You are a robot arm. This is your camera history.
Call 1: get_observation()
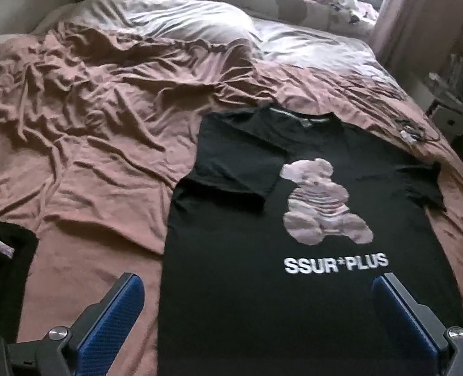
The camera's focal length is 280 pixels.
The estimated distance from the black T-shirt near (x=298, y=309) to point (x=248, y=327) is 3 inches.
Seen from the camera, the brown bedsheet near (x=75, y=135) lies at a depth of 22 inches.
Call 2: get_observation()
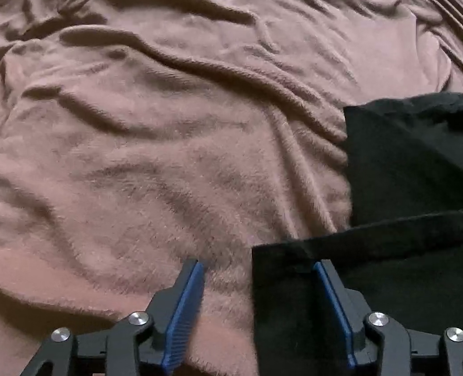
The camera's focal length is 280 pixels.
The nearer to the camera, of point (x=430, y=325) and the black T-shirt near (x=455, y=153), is point (x=430, y=325).
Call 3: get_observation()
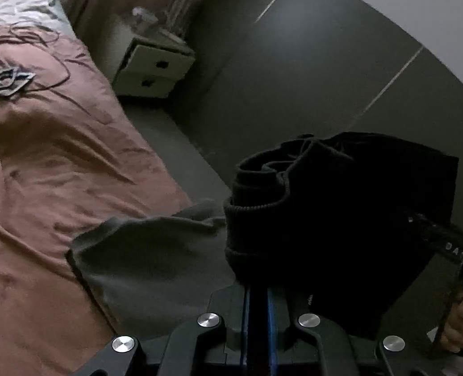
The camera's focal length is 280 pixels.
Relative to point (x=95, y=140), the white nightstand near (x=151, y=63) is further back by 29 inches.
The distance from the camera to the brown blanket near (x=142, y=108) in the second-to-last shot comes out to 6 inches.
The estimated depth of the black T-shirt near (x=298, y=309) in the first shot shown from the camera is 14 inches.
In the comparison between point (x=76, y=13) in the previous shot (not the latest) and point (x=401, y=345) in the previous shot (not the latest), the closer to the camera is point (x=401, y=345) in the previous shot (not the latest).
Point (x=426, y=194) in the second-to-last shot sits 4 inches from the camera.
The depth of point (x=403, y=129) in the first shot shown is 29 inches.
